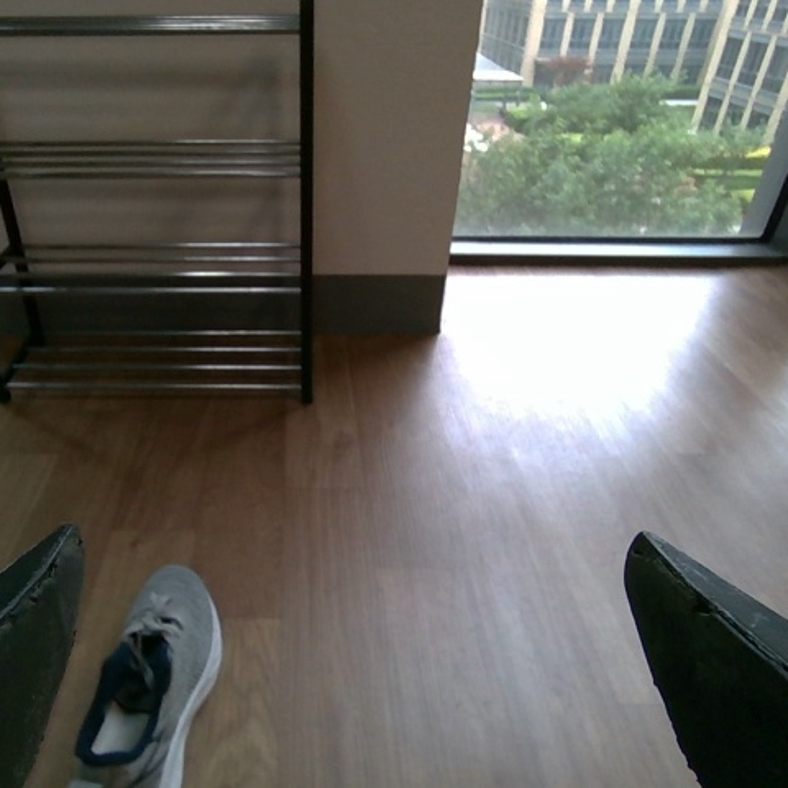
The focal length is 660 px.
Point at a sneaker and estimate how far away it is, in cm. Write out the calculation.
Pixel: (161, 672)
Edges: (102, 669), (203, 701)
Apparent size = sqrt((203 - 102)^2 + (701 - 669)^2) = 106 px
Real size ≈ 10.3 cm
Depth = focal length * real size / apparent size = 660 * 10.3 / 106 = 64.1 cm
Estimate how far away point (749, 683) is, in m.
0.075
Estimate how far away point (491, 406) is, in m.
1.041
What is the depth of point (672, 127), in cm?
147.6
